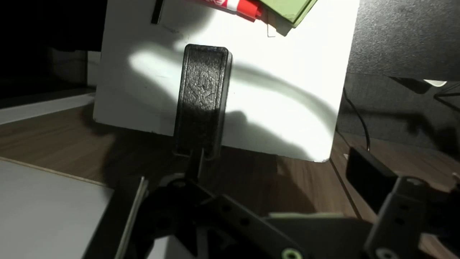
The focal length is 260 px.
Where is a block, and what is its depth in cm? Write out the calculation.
Location: (203, 97)
Opposite edges: (178, 98), (225, 104)
Apparent size = sqrt((225 - 178)^2 + (104 - 98)^2) = 47 px
Physical size: about 5.5 cm
Distance = focal length * physical size / apparent size = 260 * 5.5 / 47 = 30.4 cm
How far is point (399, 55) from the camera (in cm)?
33.5
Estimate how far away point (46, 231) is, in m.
0.380
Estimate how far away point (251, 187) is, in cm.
59.4
